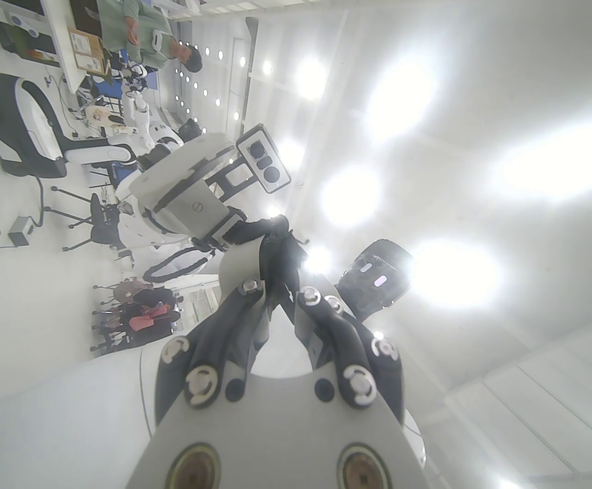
(1) How far does the surface at (239, 36) lie from the point of view of this shot?
[A] 4.81 m
[B] 1.84 m
[C] 2.98 m
Solution: [A]
(2) Need to know the nearer one: the surface at (269, 53) or the surface at (432, 453).
[A] the surface at (432, 453)
[B] the surface at (269, 53)
Solution: [A]
(3) Of the two, the surface at (327, 25) and the surface at (67, 250), which one is farther back?
[A] the surface at (67, 250)
[B] the surface at (327, 25)
Solution: [B]
(4) Camera-to-surface at (526, 282) range?
[A] 2.01 m
[B] 1.03 m
Solution: [A]
(5) Depth of the surface at (513, 266) from the viewer?
[A] 4.25 m
[B] 0.98 m
[C] 2.04 m
[D] 8.88 m
Solution: [C]
(6) What is the Euclidean distance between the surface at (526, 282) and the surface at (67, 250)?
[A] 10.10 m
[B] 4.65 m
Solution: [B]
